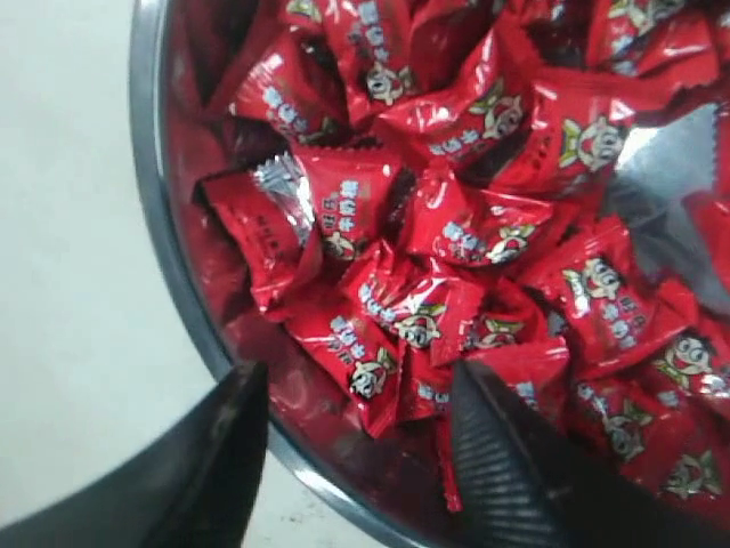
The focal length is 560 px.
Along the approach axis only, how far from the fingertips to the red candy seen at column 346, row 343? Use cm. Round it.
4cm

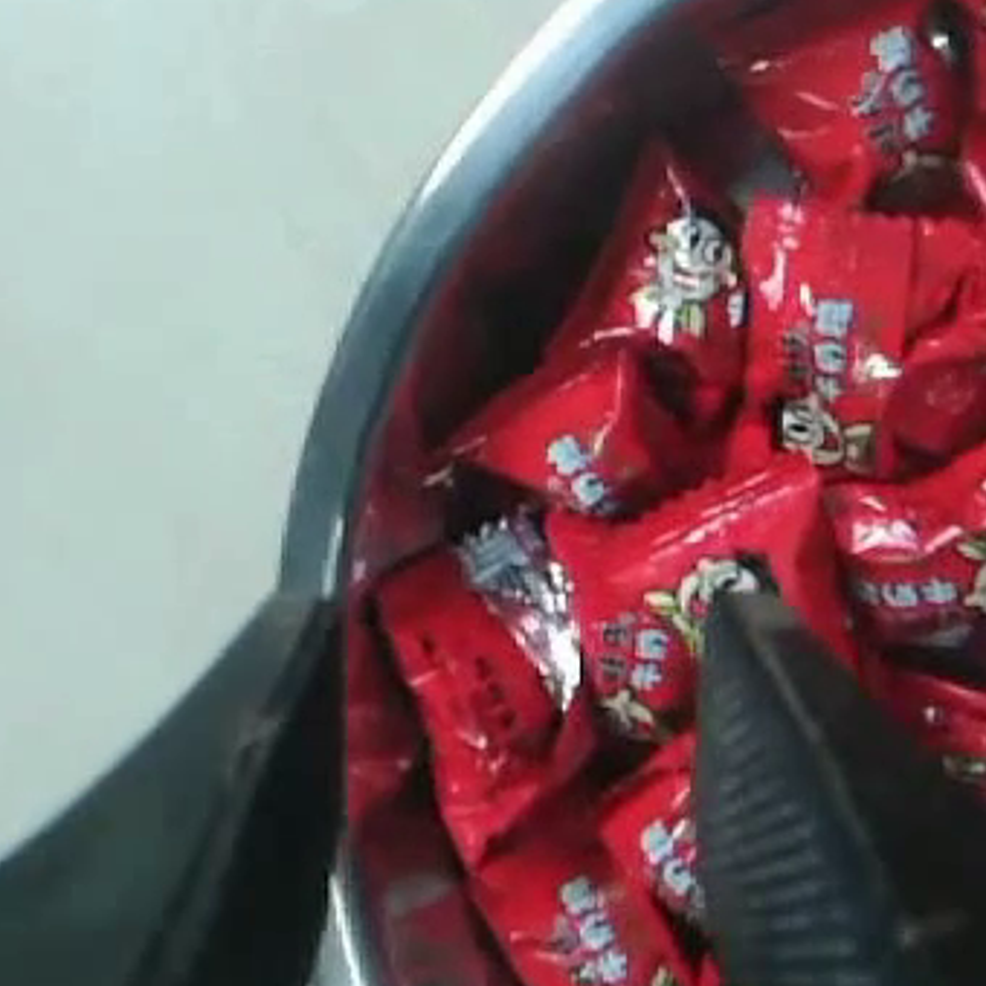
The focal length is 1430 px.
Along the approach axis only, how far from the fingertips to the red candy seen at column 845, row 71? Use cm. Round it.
7cm

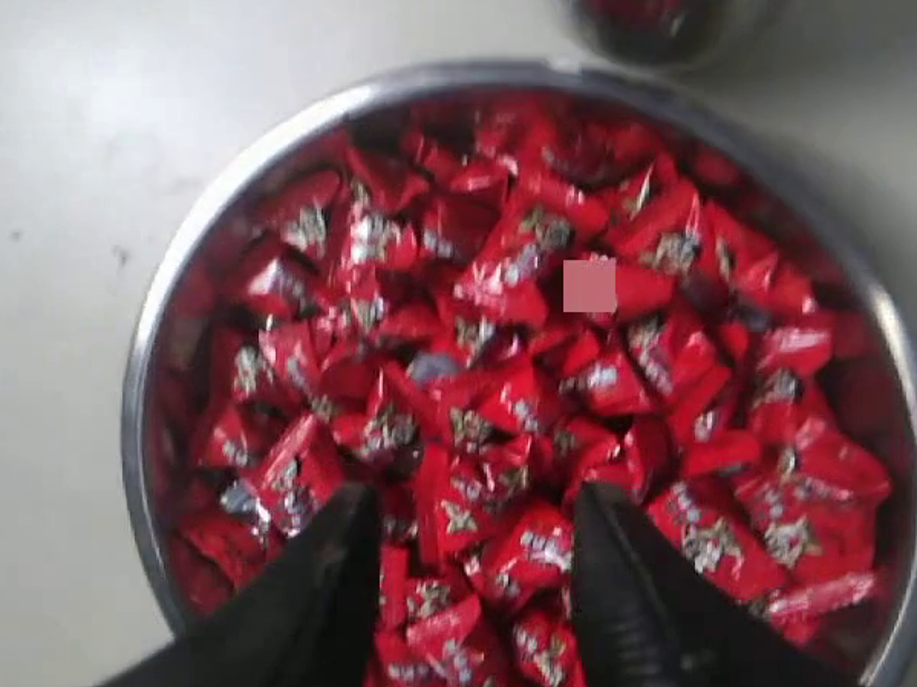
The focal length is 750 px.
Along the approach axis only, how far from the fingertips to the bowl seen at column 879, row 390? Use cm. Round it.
7cm

